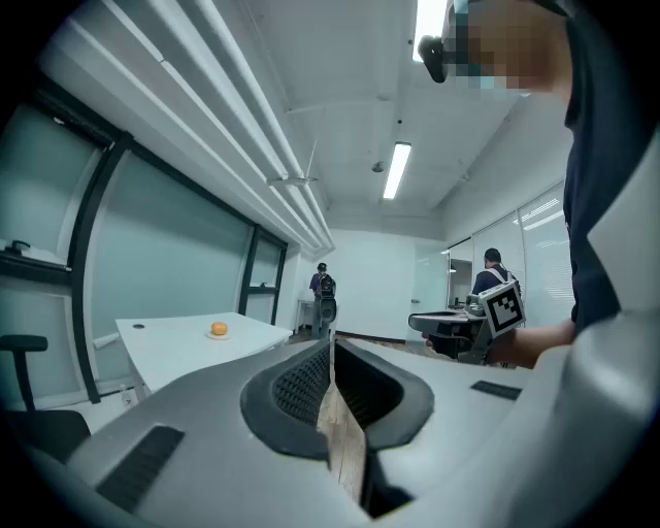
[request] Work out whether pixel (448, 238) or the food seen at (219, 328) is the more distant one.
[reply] I think pixel (448, 238).
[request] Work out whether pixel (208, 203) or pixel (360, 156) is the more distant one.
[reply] I think pixel (360, 156).
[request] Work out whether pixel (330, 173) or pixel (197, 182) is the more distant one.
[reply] I think pixel (330, 173).
